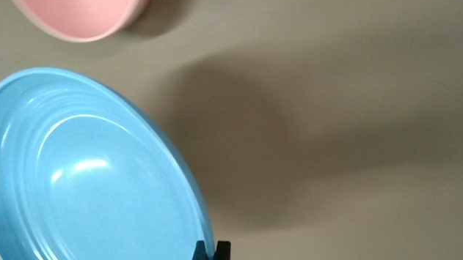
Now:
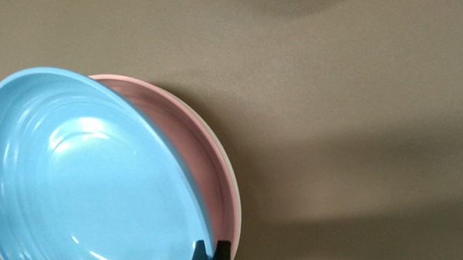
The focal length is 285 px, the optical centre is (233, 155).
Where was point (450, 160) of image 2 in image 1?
[203, 140]
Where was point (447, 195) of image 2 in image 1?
[206, 160]
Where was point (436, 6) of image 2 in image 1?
[173, 50]
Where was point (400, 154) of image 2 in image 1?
[178, 138]
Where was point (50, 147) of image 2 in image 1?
out of view
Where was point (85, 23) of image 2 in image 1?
out of view
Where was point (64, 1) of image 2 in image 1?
out of view
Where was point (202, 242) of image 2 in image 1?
on the gripper
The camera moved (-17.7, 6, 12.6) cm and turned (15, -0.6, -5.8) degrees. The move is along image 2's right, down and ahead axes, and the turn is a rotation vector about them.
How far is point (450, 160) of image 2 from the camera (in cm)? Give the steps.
Match in image 1: (203, 140)
Lens distortion: small
With the camera's turn undone = (203, 140) rotated by (-15, 0.6, 5.8) degrees = (203, 212)
Disparity in x = 203 − 450 = -247 px
Pixels from centre = 203 − 233 = -30 px
Depth = (focal length × move right − pixels from centre × move ahead) ÷ disparity = (285 × (-17.7) − (-30) × 12.6) ÷ (-247) = (-5044.5 − (-378)) ÷ (-247) = -4666.5 ÷ (-247) = 18.9 cm
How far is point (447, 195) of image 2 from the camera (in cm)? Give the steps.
Match in image 1: (206, 160)
Lens distortion: small
With the camera's turn undone = (206, 160) rotated by (-15, 0.6, 5.8) degrees = (204, 234)
Disparity in x = 204 − 447 = -243 px
Pixels from centre = 204 − 233 = -29 px
Depth = (focal length × move right − pixels from centre × move ahead) ÷ disparity = (285 × (-17.7) − (-29) × 12.6) ÷ (-243) = (-5044.5 − (-365.4)) ÷ (-243) = -4679.1 ÷ (-243) = 19.3 cm
